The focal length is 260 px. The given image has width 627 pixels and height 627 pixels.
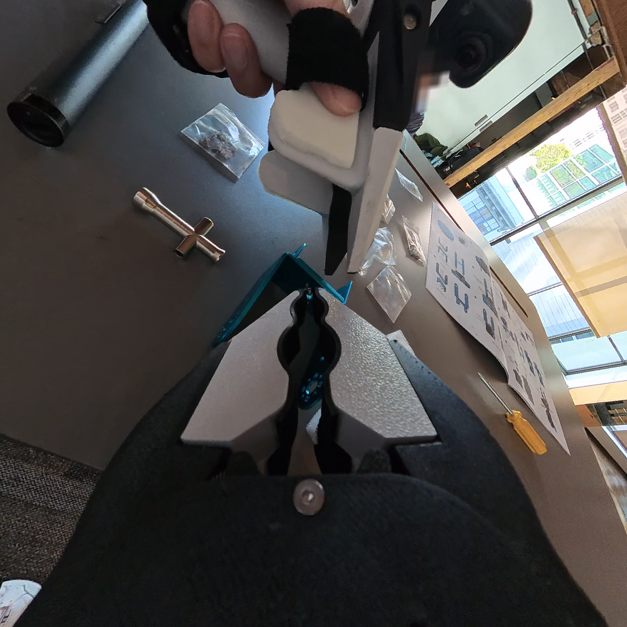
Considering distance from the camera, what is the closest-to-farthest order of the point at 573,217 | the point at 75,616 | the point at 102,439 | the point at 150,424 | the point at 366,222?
1. the point at 75,616
2. the point at 150,424
3. the point at 102,439
4. the point at 366,222
5. the point at 573,217

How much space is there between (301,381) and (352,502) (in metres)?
0.104

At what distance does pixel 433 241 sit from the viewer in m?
0.414

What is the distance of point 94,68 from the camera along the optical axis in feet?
0.423

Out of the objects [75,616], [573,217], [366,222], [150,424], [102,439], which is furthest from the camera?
[573,217]

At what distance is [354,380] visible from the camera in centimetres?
8.0

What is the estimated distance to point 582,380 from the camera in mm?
4906

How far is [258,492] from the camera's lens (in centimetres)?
5.1

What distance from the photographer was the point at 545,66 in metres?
2.628

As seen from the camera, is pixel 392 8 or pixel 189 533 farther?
pixel 392 8

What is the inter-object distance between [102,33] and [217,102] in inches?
2.85

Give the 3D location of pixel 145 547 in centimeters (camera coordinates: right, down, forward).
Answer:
(-2.8, 3.9, 4.4)

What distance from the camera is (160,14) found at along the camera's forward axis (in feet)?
0.384

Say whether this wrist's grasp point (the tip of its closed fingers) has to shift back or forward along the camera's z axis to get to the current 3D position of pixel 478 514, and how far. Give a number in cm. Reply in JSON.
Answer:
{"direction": "back", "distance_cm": 10.5}

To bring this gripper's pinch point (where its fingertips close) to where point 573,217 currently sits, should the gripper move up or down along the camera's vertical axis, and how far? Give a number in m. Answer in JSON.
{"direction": "up", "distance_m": 1.126}

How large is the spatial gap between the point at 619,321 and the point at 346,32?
18.909ft

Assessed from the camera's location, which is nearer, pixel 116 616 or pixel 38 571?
pixel 116 616

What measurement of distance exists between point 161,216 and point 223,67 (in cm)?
8.2

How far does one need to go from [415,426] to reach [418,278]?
28.6 centimetres

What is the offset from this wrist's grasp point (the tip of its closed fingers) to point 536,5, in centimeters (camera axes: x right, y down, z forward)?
(193.6, -266.2, 213.3)

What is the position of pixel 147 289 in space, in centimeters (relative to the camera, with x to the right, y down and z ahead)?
(-7.4, -1.1, 11.7)

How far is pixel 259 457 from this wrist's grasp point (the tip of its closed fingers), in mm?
98

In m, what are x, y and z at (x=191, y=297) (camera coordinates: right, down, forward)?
(-0.059, -0.008, 0.128)

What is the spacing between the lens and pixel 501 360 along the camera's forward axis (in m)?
0.369

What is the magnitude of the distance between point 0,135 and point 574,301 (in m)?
5.662

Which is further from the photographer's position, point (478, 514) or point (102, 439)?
point (102, 439)

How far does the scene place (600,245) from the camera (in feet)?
10.594
